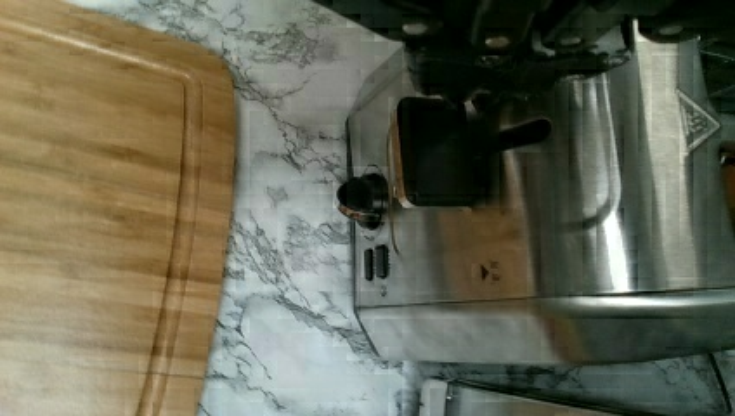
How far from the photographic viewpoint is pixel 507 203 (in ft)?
0.59

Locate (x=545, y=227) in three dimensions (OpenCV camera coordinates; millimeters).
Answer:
(53, 8, 169)

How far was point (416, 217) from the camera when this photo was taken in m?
0.23

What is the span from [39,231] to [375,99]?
16.8 centimetres

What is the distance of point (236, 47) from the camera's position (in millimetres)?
316

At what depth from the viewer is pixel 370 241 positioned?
10.72 inches

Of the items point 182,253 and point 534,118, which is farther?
point 182,253

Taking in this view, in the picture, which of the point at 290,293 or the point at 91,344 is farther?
the point at 290,293

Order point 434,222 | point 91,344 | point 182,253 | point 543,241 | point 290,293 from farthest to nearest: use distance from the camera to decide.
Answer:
point 290,293
point 182,253
point 91,344
point 434,222
point 543,241

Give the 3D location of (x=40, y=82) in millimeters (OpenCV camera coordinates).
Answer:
(-158, -56, 252)

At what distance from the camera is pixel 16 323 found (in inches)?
9.03

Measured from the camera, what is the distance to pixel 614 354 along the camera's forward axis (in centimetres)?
16.5

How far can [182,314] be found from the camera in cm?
25.7

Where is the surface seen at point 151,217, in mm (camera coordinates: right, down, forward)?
(-109, 7, 260)

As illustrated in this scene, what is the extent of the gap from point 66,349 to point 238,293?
0.08 m

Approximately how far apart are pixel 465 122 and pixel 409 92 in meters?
0.07

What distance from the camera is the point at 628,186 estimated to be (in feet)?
0.53

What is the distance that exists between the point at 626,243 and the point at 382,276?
0.12m

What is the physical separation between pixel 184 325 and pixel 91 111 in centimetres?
11.2

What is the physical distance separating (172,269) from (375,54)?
0.19 meters

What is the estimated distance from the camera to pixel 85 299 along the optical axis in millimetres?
242

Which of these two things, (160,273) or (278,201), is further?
(278,201)

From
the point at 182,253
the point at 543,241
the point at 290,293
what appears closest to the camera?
the point at 543,241
